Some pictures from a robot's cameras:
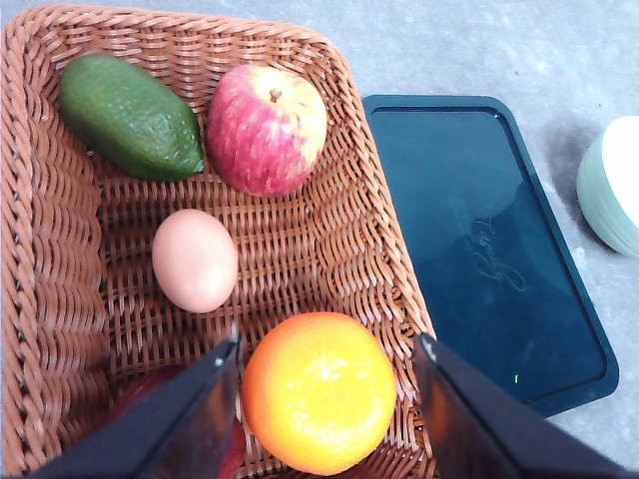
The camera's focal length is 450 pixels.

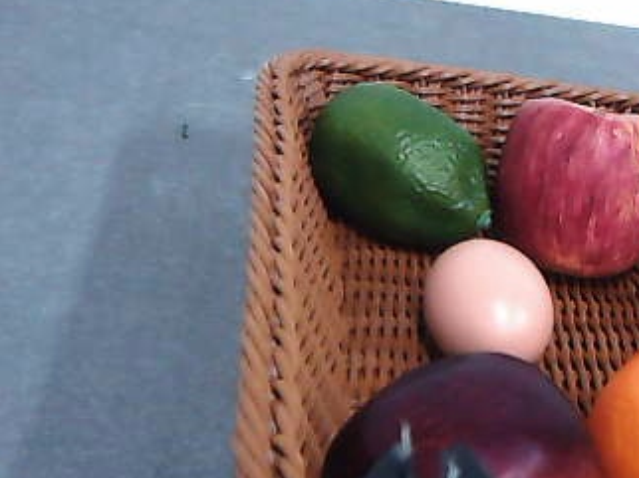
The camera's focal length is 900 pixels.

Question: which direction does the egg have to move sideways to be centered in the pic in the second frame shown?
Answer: left

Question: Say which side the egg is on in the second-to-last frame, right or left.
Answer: left

